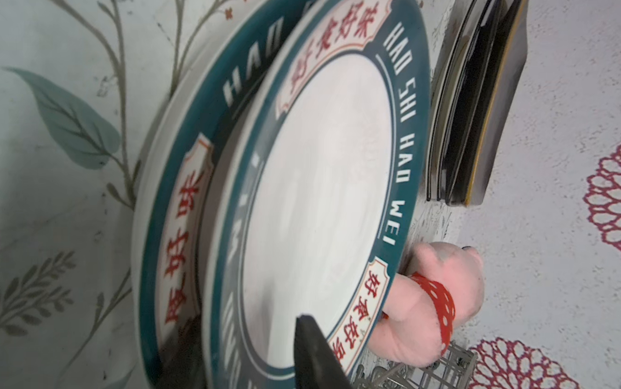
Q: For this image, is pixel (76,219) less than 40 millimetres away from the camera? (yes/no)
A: no
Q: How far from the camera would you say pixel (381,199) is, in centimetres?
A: about 21 centimetres
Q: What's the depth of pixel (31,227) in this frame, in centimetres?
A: about 8 centimetres
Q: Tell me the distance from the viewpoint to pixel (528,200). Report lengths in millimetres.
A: about 652 millimetres
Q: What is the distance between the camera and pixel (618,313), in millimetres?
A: about 592 millimetres
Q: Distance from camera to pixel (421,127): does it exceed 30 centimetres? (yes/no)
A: no
